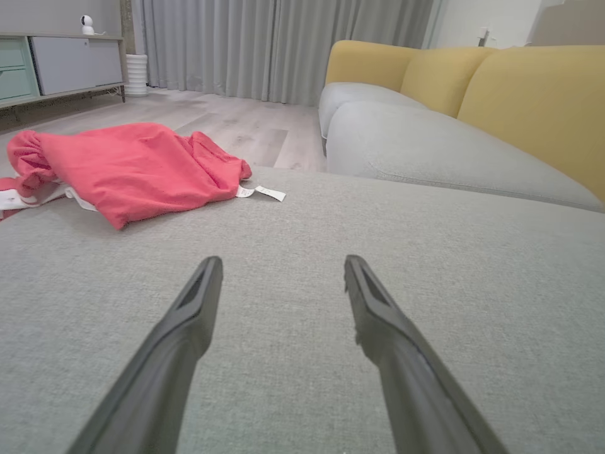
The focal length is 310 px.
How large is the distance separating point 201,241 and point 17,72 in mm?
2123

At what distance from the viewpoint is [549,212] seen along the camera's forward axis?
0.424 m

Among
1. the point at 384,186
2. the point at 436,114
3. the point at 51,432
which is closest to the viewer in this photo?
the point at 51,432

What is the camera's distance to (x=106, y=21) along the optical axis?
2.657 m

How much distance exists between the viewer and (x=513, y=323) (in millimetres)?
223

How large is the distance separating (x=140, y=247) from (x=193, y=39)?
12.614 ft

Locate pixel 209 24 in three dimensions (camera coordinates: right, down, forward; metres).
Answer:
(-0.987, -2.154, 3.252)

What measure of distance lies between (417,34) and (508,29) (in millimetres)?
1734

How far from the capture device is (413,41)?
332.7 cm

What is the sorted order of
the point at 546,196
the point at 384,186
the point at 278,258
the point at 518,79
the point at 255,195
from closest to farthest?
the point at 278,258 → the point at 255,195 → the point at 384,186 → the point at 546,196 → the point at 518,79

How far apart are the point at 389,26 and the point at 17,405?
12.931 feet

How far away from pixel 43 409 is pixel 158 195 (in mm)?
196

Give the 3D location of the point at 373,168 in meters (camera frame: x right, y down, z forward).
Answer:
(0.154, -0.127, 0.693)

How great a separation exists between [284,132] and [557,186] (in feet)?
6.096

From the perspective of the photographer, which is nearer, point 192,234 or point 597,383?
point 597,383

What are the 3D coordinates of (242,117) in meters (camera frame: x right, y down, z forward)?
(-0.505, -0.924, 2.612)

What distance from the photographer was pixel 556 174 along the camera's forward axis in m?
0.762

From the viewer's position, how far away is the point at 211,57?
3404 millimetres

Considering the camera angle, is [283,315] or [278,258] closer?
[283,315]

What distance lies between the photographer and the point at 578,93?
0.873 m

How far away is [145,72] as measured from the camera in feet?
9.329

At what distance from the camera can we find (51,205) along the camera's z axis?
0.308 meters

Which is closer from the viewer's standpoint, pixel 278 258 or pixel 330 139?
pixel 278 258
